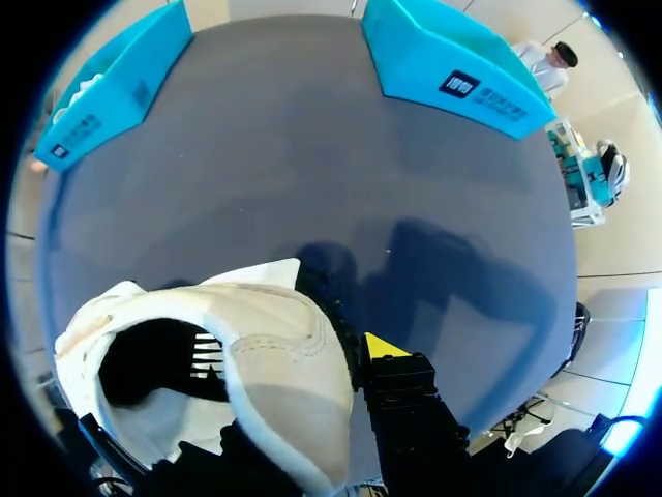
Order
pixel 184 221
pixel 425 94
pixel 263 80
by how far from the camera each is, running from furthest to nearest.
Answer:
pixel 425 94, pixel 263 80, pixel 184 221

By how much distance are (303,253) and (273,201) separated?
0.07 metres

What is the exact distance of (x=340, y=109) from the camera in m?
0.26

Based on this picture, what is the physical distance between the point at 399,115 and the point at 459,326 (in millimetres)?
323

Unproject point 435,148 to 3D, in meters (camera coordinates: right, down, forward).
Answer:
(0.136, -0.161, 0.282)

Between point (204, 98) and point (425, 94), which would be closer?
point (204, 98)

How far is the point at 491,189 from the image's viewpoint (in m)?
0.30

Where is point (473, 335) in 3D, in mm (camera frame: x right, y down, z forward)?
(193, 123, 273)

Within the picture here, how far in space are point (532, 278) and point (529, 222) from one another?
4.47 inches

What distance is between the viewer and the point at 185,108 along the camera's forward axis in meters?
0.21

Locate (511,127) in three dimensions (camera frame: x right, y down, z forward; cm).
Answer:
(35.5, -27.2, 30.5)

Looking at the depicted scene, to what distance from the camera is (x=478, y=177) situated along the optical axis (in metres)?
0.30

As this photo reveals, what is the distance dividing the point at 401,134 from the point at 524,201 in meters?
0.30

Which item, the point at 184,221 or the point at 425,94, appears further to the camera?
the point at 425,94

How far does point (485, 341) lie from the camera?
0.913 ft

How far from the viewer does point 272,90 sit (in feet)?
0.78

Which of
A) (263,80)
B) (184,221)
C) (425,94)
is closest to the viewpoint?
(184,221)

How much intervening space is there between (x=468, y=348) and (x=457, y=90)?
1.322ft

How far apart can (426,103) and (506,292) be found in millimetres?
348

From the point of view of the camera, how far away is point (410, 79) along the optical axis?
230mm

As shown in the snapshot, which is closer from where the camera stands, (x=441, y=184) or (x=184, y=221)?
(x=184, y=221)

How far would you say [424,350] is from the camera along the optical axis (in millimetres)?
254

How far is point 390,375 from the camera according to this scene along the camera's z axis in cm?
8.0
